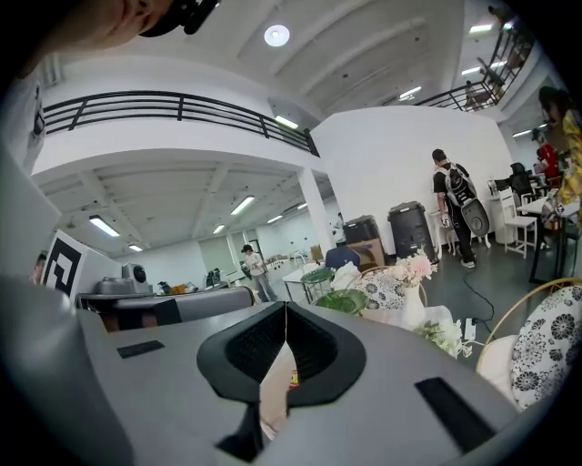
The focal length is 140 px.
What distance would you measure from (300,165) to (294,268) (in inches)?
152.17

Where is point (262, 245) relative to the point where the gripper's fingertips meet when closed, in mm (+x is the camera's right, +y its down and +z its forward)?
(-1143, 460, 5779)

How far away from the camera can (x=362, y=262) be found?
196.6 centimetres

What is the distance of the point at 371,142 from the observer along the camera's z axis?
227.9 centimetres

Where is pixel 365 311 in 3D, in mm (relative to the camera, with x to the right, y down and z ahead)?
(377, 388, 579)

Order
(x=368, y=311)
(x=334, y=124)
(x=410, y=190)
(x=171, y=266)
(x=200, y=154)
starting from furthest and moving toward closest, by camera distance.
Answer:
1. (x=171, y=266)
2. (x=334, y=124)
3. (x=410, y=190)
4. (x=200, y=154)
5. (x=368, y=311)

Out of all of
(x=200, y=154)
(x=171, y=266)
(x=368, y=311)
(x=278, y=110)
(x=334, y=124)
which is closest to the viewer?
(x=368, y=311)

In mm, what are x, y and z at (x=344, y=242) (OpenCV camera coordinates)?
(1466, 242, 3506)

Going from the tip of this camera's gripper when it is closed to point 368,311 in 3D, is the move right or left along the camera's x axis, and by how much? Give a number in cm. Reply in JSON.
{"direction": "right", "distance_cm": 39.8}

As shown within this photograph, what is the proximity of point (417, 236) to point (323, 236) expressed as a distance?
5.126 ft

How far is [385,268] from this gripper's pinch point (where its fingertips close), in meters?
0.987

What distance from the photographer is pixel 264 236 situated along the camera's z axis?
5.973 metres

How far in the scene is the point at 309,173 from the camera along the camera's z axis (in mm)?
2641

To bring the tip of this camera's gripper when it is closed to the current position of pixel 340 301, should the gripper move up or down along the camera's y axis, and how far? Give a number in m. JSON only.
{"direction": "down", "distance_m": 0.222}

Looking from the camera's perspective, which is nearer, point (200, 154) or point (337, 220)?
point (200, 154)

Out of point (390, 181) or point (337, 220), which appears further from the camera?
point (337, 220)

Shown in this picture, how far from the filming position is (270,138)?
7.660ft

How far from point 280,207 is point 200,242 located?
3.700m

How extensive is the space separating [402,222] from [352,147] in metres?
1.932

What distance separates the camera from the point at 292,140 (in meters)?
2.886

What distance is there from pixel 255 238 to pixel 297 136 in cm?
429.2

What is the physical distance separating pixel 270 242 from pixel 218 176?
4269 mm

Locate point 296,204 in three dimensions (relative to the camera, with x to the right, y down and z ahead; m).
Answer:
(0.332, -1.212, 5.655)

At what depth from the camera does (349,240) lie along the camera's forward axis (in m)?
2.369

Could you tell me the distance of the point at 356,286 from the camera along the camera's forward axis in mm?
901

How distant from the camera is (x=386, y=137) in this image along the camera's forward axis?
6.731 ft

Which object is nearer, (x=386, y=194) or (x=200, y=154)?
(x=200, y=154)
